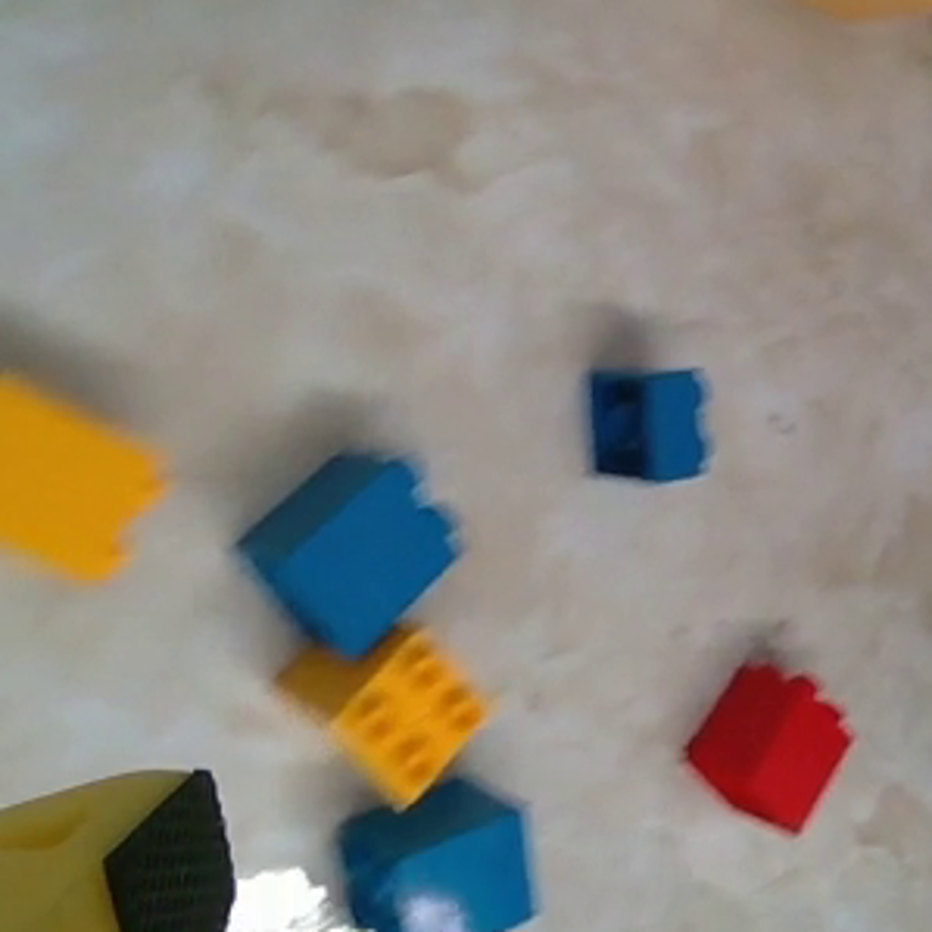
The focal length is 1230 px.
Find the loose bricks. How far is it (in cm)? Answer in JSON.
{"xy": [350, 547], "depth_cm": 29.2}
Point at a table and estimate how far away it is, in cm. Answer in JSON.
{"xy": [20, 104], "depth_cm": 27.4}
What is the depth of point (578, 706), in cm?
37.2
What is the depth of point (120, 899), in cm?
7.6
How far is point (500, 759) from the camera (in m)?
0.356
